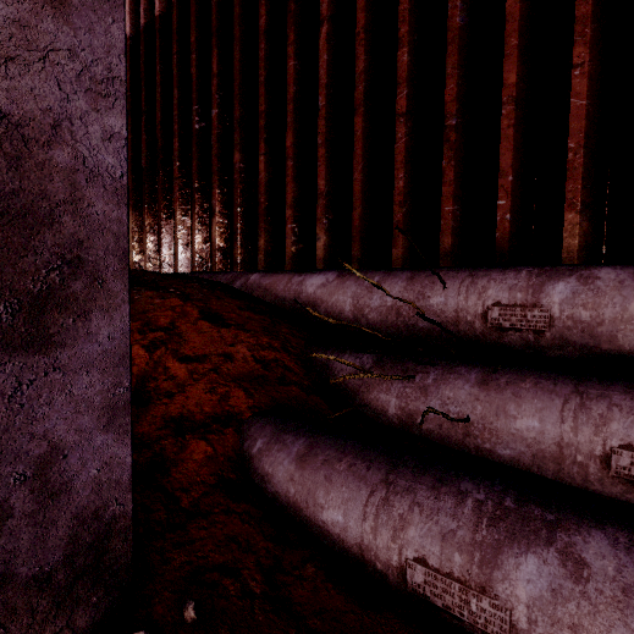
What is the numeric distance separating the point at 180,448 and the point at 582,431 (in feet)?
7.35

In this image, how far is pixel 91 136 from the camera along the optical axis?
1.36m

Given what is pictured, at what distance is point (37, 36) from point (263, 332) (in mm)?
2522

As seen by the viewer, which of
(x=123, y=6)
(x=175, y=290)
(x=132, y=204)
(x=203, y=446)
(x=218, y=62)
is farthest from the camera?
(x=132, y=204)

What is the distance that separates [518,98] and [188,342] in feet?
11.5

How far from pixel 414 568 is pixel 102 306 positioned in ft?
5.37

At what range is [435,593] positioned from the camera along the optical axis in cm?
161

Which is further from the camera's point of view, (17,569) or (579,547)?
(579,547)

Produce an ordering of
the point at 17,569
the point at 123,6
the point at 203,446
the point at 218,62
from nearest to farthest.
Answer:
the point at 17,569 → the point at 123,6 → the point at 203,446 → the point at 218,62

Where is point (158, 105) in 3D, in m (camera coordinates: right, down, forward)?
(-2.76, -3.65, 6.57)

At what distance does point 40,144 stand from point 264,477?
184 cm

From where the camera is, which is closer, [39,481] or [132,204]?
[39,481]

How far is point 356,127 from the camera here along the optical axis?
4.32m

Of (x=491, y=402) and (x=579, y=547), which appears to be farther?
(x=491, y=402)

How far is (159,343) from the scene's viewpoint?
10.7 ft

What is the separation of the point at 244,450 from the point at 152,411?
81 centimetres

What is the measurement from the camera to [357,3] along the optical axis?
4.22 m

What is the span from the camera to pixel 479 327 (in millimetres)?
3011

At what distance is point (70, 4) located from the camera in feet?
4.18

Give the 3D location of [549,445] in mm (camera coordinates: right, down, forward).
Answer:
(1278, 710, 2241)

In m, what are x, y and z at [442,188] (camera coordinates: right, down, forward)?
(1.20, -1.24, 3.80)

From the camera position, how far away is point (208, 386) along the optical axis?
2804mm

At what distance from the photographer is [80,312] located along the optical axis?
1.37 meters
